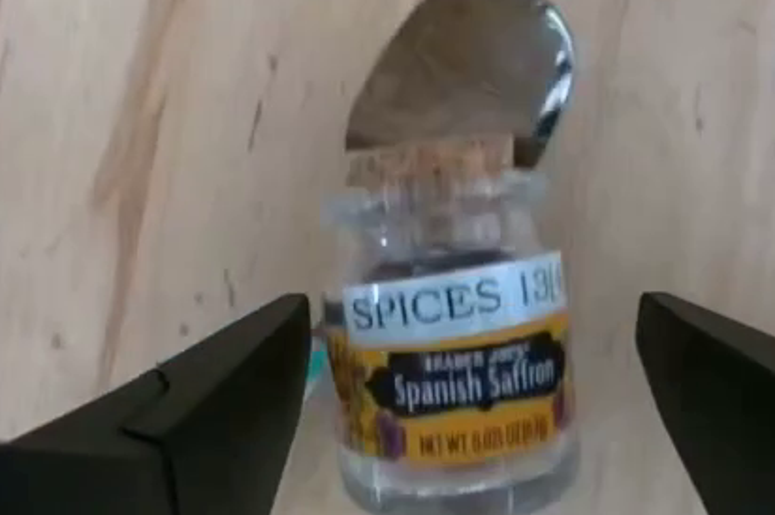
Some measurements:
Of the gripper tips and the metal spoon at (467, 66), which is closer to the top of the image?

the metal spoon at (467, 66)

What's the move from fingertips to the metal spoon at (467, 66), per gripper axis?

left by 0.1 cm; up by 4.2 cm; forward by 1.7 cm

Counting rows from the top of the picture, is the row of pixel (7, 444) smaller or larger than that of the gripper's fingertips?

larger

